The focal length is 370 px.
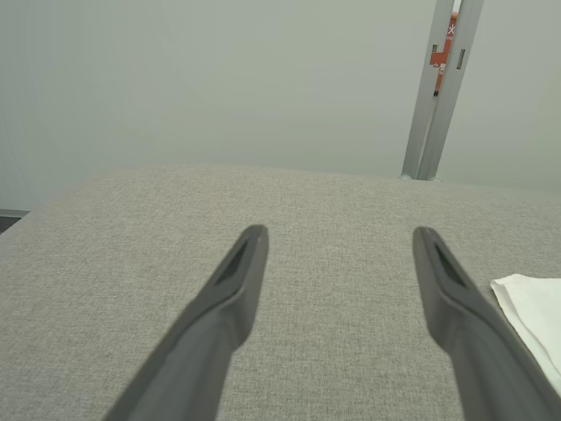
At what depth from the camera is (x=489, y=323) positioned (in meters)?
0.067

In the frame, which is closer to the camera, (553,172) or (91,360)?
(91,360)

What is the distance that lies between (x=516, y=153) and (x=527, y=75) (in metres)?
0.157

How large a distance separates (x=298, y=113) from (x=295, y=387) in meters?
0.594

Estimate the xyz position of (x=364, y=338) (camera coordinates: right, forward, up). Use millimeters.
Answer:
(54, 230, -83)

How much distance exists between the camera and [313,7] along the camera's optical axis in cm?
62.8

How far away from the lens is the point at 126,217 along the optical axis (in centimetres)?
36.3

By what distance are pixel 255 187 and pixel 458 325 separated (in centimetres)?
35.4

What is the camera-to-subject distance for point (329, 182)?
429 mm

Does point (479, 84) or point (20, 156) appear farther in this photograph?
point (20, 156)

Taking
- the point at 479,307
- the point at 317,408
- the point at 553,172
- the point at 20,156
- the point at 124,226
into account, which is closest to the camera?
the point at 479,307

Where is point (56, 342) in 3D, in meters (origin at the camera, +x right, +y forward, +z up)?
(-0.138, 0.238, -0.082)

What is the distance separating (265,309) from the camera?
25.3 cm

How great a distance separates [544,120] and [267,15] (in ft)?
1.866

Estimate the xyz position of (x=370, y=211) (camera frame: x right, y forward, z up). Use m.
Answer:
(0.092, 0.364, -0.001)

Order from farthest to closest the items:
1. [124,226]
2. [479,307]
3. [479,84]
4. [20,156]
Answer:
[20,156] → [479,84] → [124,226] → [479,307]

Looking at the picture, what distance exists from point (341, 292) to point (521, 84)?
633mm

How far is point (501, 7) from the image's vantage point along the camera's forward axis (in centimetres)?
58.5

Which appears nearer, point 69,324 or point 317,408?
point 317,408

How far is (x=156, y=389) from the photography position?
0.063 m

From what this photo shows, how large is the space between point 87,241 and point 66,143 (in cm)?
57.9

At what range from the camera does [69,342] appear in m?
0.238

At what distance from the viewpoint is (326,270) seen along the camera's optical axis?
28.6cm
